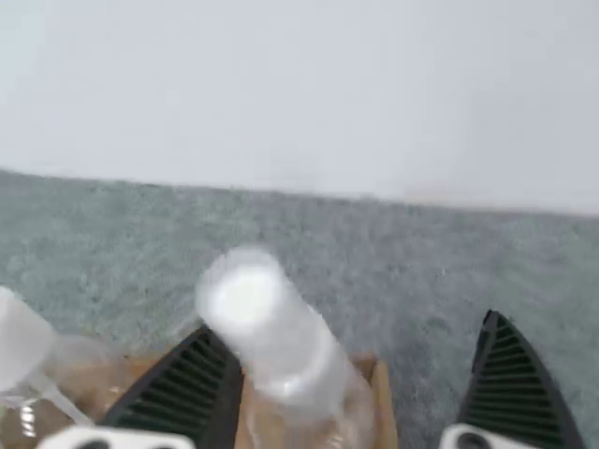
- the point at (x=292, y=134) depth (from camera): 32.4 centimetres
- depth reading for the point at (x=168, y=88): 31.6 centimetres
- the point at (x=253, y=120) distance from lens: 32.2 centimetres
